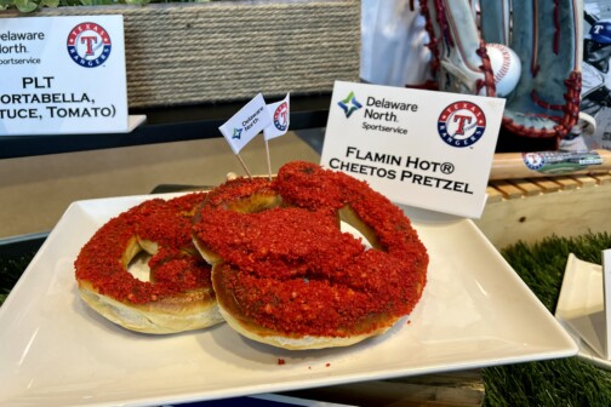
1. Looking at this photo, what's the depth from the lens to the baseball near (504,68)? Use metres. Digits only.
0.907
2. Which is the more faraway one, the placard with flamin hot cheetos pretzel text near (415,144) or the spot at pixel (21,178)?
spot at pixel (21,178)
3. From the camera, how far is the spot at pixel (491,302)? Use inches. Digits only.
23.7
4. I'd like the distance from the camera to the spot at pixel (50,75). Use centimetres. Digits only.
69.0
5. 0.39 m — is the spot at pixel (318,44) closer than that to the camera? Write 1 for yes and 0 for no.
0
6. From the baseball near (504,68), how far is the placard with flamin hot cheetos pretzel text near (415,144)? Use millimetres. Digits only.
280
